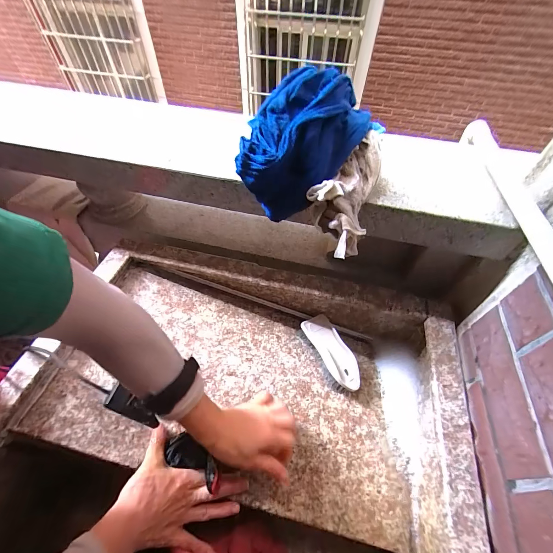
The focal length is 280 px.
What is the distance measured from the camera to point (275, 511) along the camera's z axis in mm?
372

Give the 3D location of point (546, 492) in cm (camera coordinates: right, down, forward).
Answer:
(23.7, 19.0, 24.5)

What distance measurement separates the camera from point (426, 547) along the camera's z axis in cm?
35.7

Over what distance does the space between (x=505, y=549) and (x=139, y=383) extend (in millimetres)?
396

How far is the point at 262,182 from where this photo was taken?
306mm

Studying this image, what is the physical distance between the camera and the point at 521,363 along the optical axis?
0.983ft

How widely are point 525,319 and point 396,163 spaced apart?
1.060 ft

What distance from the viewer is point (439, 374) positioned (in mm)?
387

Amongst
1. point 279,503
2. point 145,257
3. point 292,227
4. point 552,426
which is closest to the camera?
point 552,426

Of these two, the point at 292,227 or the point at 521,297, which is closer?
the point at 521,297

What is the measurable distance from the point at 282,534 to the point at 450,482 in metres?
0.29

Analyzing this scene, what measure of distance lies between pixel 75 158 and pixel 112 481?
490 millimetres

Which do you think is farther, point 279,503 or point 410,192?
point 410,192

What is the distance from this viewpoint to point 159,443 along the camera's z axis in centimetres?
37.0

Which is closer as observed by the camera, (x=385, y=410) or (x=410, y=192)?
(x=385, y=410)

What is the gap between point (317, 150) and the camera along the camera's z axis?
307 mm

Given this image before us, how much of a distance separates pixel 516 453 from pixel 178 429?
403 mm

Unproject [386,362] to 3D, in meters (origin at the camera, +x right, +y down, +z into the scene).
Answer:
(0.204, 0.160, 0.519)

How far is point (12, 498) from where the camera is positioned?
14.70 inches

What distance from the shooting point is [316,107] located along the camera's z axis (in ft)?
0.98

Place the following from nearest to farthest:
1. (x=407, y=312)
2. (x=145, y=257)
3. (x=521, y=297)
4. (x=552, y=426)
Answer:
(x=552, y=426), (x=521, y=297), (x=407, y=312), (x=145, y=257)

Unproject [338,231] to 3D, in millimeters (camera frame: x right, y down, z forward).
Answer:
(72, -52, 324)

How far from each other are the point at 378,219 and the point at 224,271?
265 millimetres
